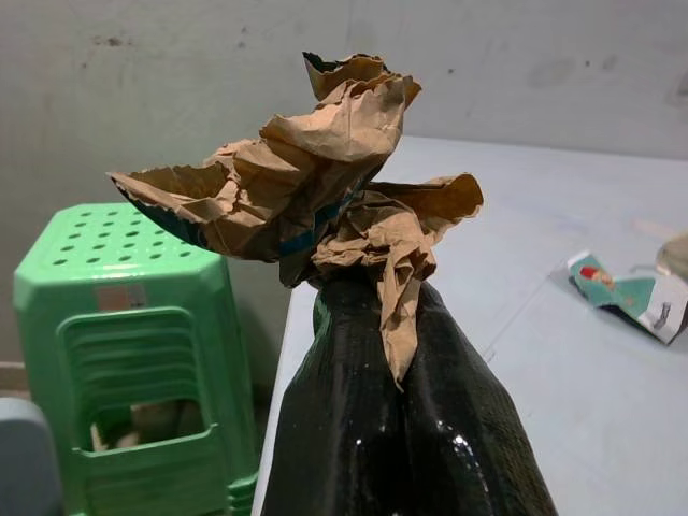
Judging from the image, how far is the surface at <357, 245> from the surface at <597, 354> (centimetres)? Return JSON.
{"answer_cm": 23.2}

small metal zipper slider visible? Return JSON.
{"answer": false}

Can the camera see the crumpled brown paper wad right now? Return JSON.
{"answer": true}

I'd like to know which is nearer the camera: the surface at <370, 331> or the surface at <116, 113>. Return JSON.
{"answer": "surface at <370, 331>"}

